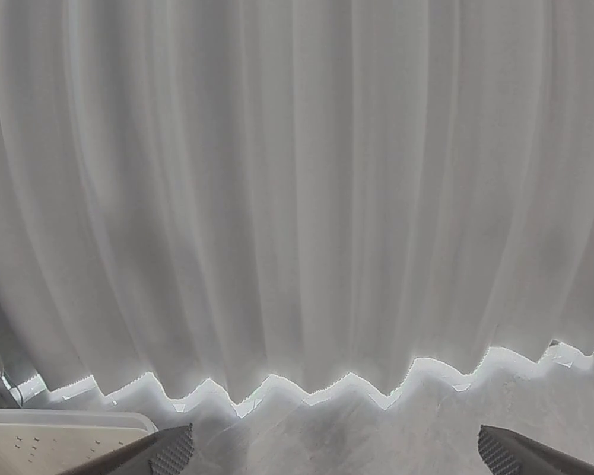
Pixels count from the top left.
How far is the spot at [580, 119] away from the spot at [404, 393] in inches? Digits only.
31.7

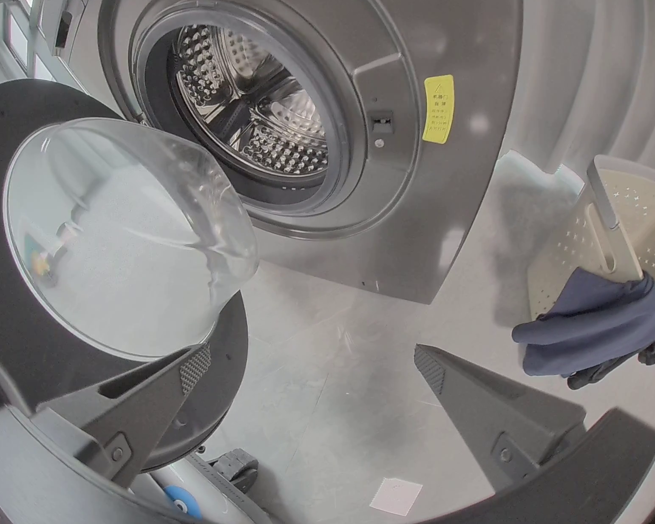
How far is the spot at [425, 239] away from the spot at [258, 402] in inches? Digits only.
21.8

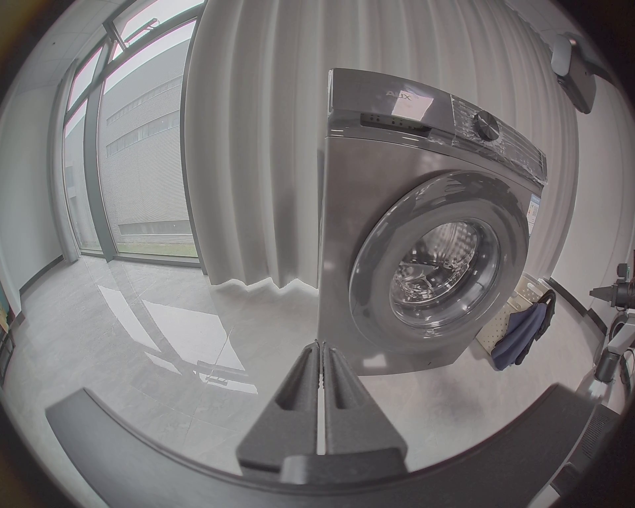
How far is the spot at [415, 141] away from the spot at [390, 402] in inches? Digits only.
29.4

